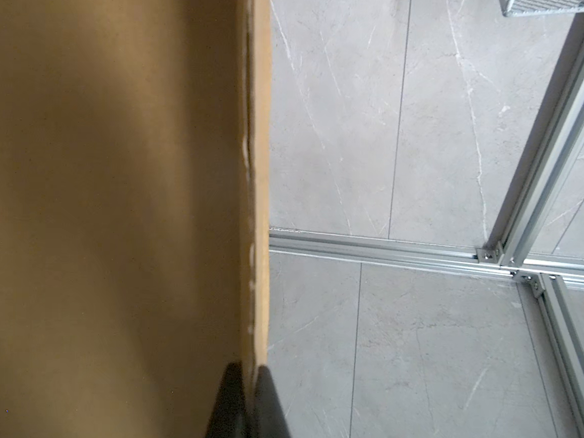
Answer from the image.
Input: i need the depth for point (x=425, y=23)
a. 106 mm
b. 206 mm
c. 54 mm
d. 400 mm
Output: d
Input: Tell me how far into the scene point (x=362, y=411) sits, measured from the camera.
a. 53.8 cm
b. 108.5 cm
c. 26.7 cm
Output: a
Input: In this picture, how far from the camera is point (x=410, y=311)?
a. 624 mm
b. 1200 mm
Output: a
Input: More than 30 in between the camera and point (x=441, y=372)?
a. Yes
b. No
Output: b
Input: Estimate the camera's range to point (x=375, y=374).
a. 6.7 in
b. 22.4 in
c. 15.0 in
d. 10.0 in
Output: b
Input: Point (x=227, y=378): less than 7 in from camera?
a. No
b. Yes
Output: b
